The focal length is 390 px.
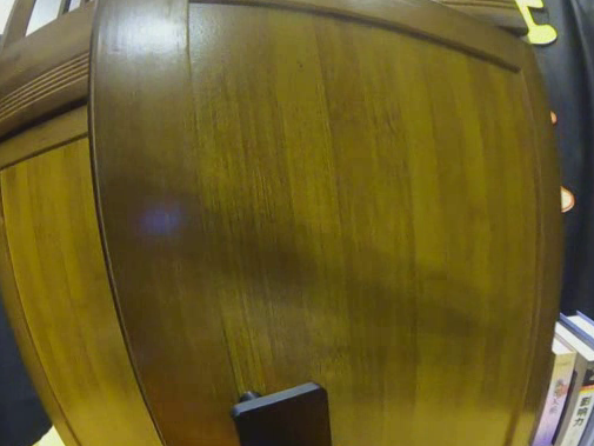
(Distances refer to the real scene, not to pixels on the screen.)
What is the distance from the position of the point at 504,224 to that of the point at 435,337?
0.07 meters

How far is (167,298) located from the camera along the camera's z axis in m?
0.11

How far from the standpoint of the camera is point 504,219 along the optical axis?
0.502 feet

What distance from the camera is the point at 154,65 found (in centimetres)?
10.8

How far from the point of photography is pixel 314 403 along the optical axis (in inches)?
3.96

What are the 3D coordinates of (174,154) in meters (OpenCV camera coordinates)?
(-0.037, -0.025, 0.111)

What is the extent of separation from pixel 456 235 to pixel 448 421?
0.10 metres

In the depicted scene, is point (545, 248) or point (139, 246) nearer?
point (139, 246)

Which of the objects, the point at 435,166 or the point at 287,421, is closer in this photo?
the point at 287,421

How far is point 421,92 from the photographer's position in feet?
0.45

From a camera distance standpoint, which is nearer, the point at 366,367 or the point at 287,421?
the point at 287,421

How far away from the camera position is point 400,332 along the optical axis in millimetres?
139

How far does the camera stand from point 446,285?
0.477 ft

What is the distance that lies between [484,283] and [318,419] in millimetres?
101

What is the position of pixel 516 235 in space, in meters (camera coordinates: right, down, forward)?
(0.103, 0.003, 0.156)

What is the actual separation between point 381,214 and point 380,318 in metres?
0.04

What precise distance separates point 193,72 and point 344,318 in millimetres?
110

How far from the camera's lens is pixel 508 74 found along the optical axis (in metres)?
0.15

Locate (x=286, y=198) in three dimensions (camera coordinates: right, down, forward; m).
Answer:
(-0.003, -0.009, 0.124)

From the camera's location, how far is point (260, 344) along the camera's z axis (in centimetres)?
11.9

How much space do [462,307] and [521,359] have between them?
64 mm
